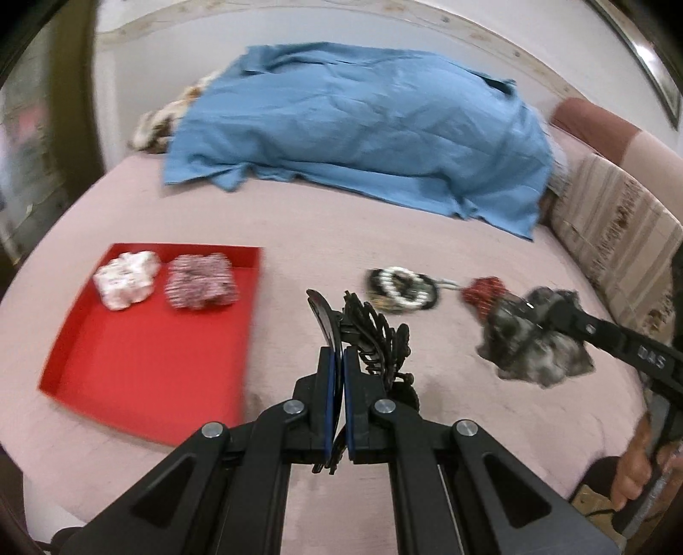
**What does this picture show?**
It shows your gripper holding a dark, bunched-up item above a pale pink surface, with a red tray, some scrunchie-like items and a large blue cloth around it.

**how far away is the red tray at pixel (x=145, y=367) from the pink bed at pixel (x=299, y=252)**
Estimated: 25.4 cm.

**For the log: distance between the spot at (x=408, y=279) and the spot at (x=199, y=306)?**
It's about 26.7 cm.

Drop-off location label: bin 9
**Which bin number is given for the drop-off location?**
Bin 9

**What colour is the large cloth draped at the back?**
The large cloth is blue.

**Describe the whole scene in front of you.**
You are above a pale pink padded surface, with a red tray on the left holding two bunched fabric items and a few small accessories lying on the right. A large blue cloth is draped across the back, near striped cushions. Your gripper is in the foreground with a dark item between its jaws, and another black gripper holding a grey bunched item reaches in from the right, with a person's hand beside it.

